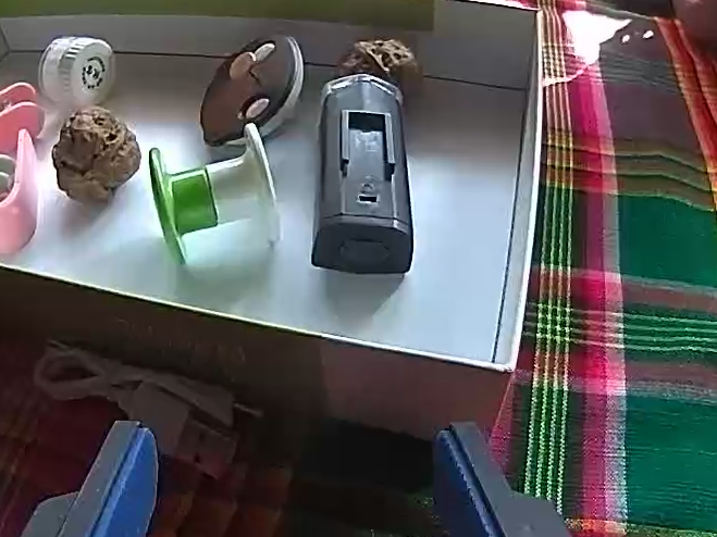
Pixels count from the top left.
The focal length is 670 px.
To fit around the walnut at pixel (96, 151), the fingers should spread 0.028m.
